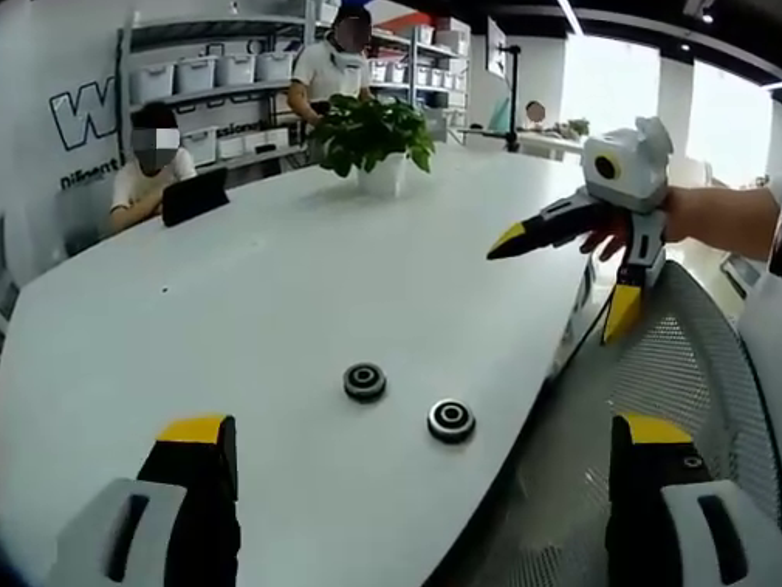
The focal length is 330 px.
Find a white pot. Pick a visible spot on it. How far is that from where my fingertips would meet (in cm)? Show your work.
Where the fingertips would meet: at (447, 424), depth ≈ 11.6 cm
White pot: at (386, 180), depth ≈ 91.5 cm
Forward = object depth - fingertip depth = 91.5 - 11.6 = 79.9 cm
Right of the fingertips ≈ -15.3 cm
Down from the fingertips ≈ -32.1 cm
Straight-line distance = sqrt(forward^2 + right^2 + down^2) = sqrt(79.9^2 + (-15.3)^2 + (-32.1)^2) = 87.5 cm
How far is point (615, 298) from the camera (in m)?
0.244
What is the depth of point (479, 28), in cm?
461.9
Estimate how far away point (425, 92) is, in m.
3.873
